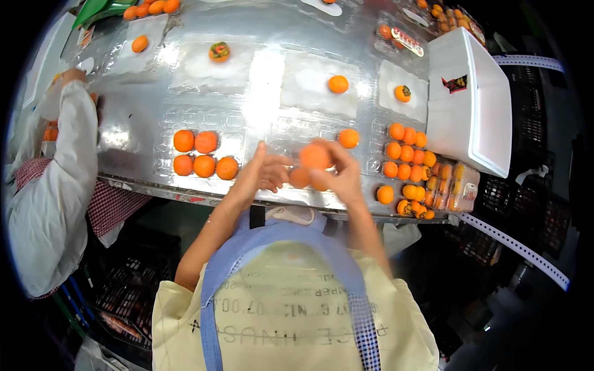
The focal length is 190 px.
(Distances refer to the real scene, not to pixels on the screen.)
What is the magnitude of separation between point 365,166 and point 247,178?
1.101ft

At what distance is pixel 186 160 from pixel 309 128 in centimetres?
29.4

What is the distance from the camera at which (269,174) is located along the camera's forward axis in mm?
365

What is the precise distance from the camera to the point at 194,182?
41.2 centimetres

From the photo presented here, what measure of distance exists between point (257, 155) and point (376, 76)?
1.333 ft

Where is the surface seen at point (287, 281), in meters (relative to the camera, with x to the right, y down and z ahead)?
(-0.008, 0.114, 0.203)

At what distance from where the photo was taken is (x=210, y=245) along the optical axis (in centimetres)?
29.7

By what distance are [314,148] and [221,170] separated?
20.6 cm

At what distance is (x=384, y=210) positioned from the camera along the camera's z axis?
529 millimetres

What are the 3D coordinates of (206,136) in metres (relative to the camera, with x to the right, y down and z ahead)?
(-0.184, -0.099, 0.361)

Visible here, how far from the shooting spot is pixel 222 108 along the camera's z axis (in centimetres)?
38.7

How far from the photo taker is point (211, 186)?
423 millimetres

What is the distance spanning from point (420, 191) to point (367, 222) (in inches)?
13.32

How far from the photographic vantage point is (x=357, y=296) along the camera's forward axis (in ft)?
0.61

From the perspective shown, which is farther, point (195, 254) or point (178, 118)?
point (178, 118)

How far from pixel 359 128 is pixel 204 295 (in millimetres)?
487

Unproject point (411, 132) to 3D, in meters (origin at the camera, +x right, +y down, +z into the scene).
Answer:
(0.334, -0.147, 0.456)

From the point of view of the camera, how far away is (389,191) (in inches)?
19.21

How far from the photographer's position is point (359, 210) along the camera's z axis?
0.32 meters
